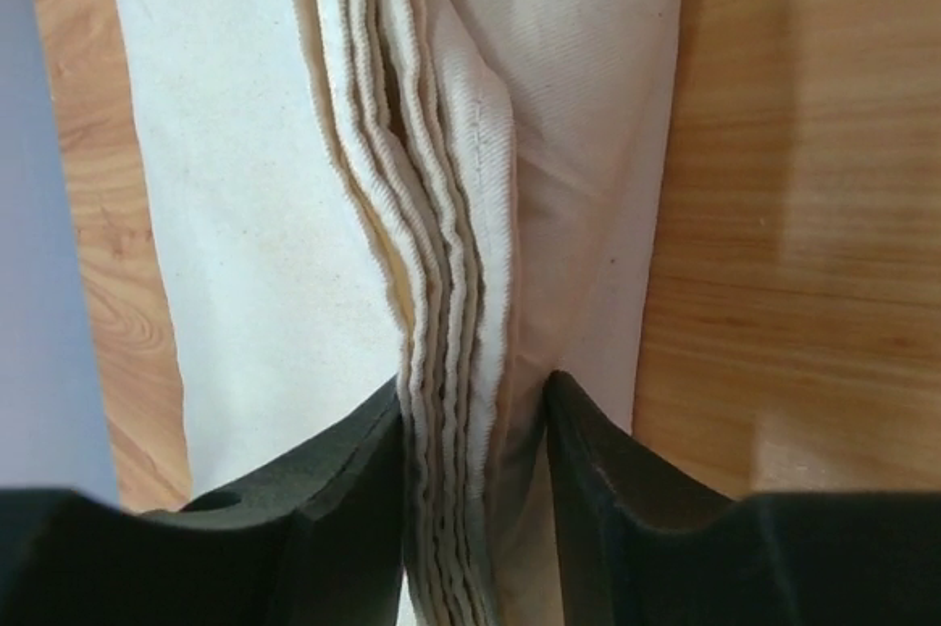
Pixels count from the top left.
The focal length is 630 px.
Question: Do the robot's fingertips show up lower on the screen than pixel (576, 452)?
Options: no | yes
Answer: no

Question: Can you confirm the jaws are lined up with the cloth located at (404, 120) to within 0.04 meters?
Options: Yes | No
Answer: No

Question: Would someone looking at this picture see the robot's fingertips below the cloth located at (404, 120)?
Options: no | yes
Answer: yes

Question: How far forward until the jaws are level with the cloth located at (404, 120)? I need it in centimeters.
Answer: 1.2 centimeters

